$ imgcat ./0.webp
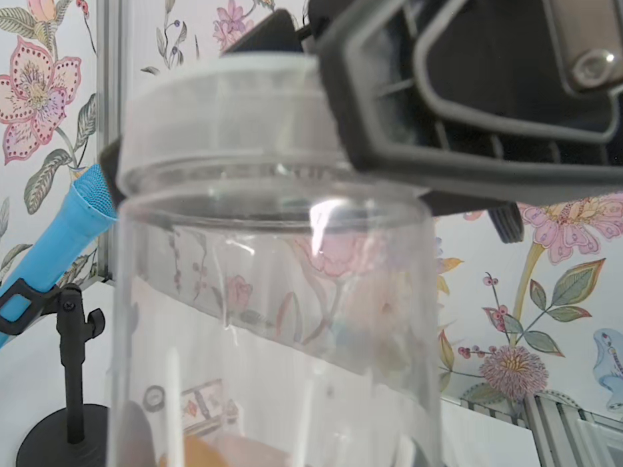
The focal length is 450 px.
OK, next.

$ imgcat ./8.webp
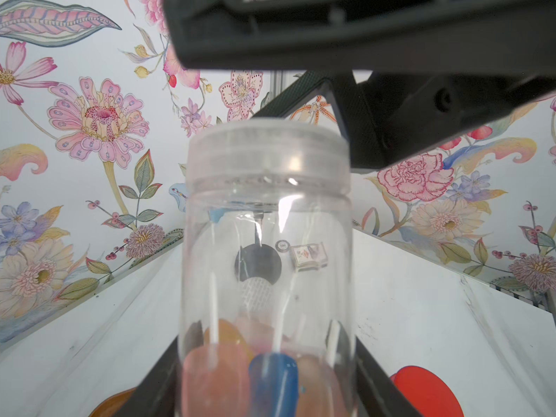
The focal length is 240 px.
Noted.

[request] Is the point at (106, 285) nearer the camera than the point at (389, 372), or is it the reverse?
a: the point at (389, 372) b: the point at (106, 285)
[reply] a
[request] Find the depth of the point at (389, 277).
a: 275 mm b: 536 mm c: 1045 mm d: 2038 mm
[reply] b
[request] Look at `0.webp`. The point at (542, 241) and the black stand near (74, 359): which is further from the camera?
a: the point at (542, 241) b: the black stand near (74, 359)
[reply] a
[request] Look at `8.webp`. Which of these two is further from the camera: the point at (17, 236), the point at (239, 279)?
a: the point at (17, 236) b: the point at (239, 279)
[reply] a
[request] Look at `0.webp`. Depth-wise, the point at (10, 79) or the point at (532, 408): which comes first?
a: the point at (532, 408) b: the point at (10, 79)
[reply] b
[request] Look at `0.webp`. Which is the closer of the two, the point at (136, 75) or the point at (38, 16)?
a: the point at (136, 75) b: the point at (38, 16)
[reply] b
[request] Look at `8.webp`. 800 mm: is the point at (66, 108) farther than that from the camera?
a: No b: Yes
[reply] a
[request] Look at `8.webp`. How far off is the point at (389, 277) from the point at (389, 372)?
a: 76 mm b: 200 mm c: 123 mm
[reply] b
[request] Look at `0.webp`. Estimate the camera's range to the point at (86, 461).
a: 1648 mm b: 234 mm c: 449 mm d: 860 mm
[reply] c
